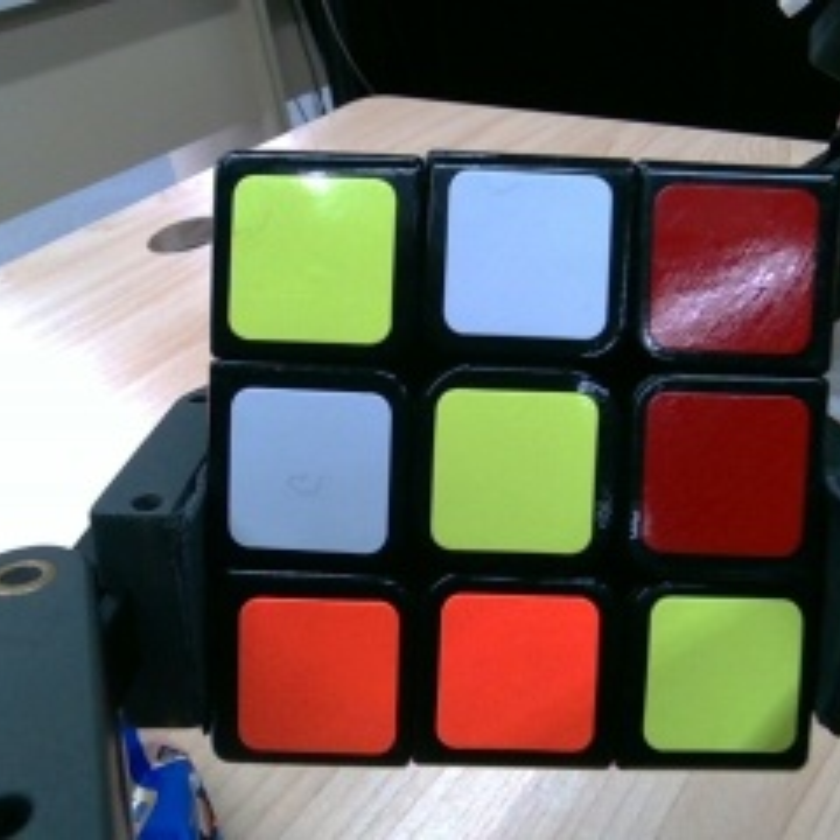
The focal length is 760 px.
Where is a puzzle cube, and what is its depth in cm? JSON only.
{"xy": [516, 460], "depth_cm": 7.5}
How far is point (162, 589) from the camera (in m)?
0.07
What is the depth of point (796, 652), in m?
0.07
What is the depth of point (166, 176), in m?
1.72
